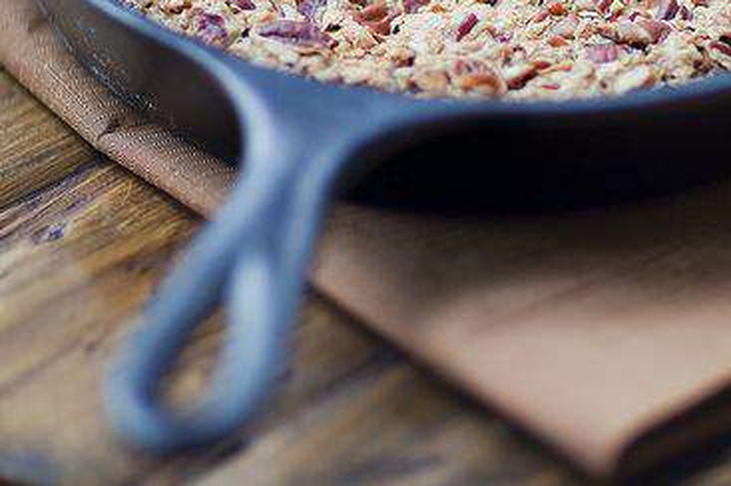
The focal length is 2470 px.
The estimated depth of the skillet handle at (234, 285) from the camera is 21 inches.
